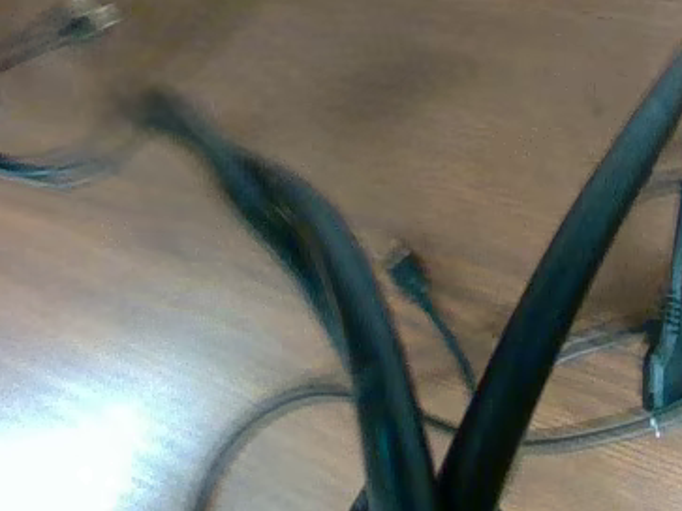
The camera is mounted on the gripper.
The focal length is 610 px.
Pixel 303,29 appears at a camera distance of 35 centimetres.
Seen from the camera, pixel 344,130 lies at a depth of 33 centimetres.
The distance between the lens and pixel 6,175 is 44 centimetres.
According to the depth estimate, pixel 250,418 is 34 centimetres from the camera.
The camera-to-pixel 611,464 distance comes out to 25 centimetres.
